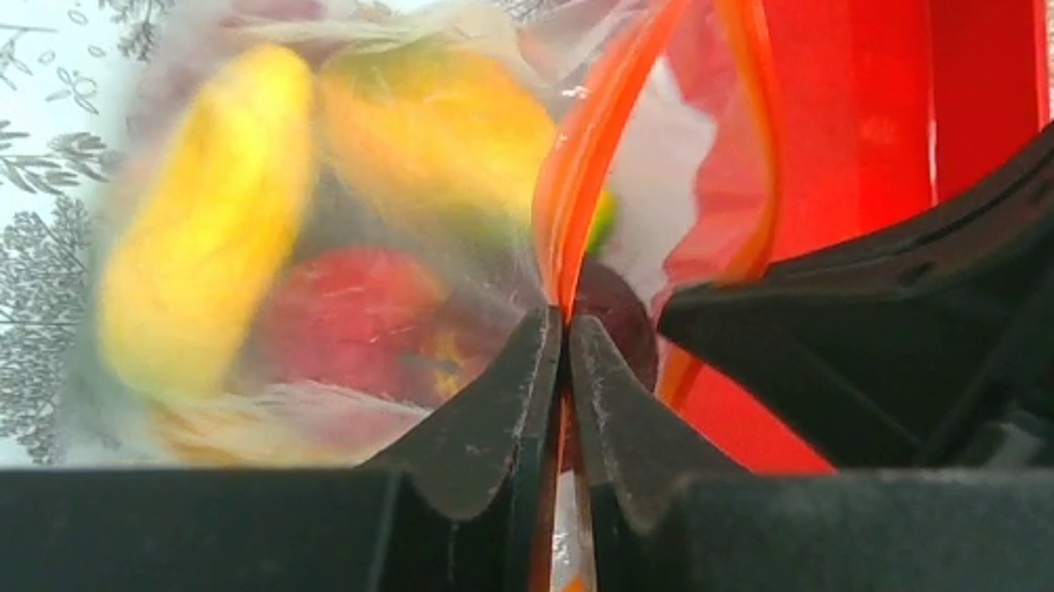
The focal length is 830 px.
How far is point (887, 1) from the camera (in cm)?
54.5
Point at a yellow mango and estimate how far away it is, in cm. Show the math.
Pixel: (194, 265)
Endpoints: (148, 186), (286, 258)
Size in the image = √((286 - 148)² + (258 - 186)²) = 156 px
True size ≈ 5.6 cm
Depth = focal length × true size / size in the image = 830 × 5.6 / 156 = 29.8 cm
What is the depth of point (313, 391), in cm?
30.6
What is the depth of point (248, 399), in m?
0.304
